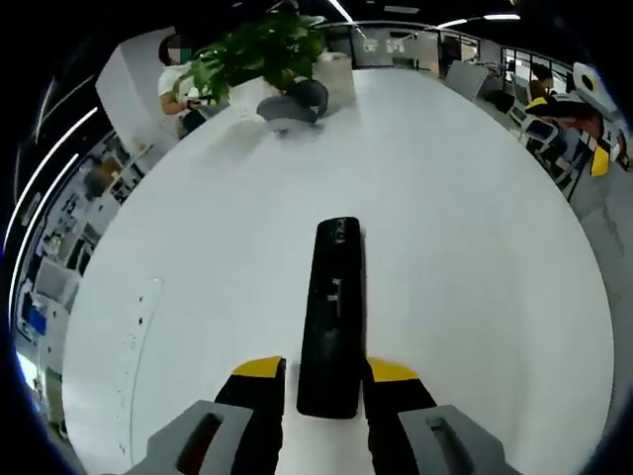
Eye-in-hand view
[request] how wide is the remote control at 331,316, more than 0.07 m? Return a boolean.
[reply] False
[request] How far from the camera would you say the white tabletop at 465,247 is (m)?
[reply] 0.173 m.
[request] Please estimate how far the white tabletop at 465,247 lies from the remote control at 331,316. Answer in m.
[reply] 0.144 m.
